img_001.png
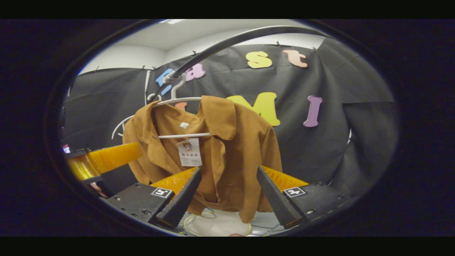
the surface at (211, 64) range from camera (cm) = 87
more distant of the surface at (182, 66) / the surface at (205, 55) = surface at (182, 66)
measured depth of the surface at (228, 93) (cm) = 90
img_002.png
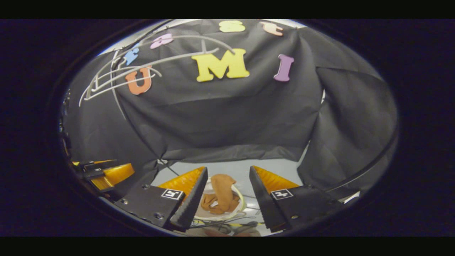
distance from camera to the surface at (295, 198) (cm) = 7
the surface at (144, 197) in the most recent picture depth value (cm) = 6
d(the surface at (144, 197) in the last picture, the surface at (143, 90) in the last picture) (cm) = 86
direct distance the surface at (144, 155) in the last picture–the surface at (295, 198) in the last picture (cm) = 118
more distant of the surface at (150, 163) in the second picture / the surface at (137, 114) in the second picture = surface at (150, 163) in the second picture
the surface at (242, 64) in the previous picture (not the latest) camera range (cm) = 77
